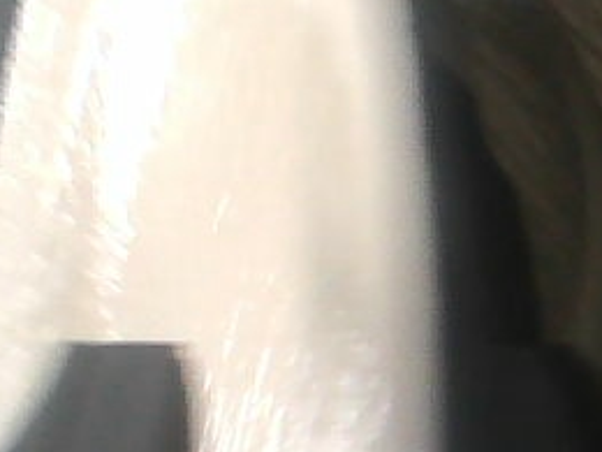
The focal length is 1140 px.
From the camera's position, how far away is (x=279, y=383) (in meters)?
0.177

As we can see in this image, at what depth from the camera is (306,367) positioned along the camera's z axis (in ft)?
0.553

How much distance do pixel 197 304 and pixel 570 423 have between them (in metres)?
0.123

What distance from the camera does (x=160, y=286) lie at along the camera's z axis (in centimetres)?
22.7

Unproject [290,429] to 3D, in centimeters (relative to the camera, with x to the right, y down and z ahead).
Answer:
(-0.2, 2.9, 16.9)

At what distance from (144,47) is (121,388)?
0.143 metres

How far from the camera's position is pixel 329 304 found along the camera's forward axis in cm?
16.4

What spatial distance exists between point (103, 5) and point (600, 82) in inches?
4.58

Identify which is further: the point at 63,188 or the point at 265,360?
the point at 63,188

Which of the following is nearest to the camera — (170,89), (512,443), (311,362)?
(512,443)

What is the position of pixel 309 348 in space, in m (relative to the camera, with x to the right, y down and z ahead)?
(0.001, 0.018, 0.169)

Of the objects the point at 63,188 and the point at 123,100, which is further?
the point at 63,188

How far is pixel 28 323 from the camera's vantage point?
0.275 meters

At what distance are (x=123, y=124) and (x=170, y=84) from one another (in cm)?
2.2

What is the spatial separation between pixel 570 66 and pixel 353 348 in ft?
0.198

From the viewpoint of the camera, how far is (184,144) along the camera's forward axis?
0.722 ft

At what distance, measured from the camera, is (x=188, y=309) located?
0.216 m

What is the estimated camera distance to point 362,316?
0.151m

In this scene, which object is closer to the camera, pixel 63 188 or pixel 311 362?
pixel 311 362

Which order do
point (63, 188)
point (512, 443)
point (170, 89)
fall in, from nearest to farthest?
point (512, 443), point (170, 89), point (63, 188)

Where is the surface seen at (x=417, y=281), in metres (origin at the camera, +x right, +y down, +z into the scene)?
(0.010, 0.005, 0.100)

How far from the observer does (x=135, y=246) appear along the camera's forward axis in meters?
0.238
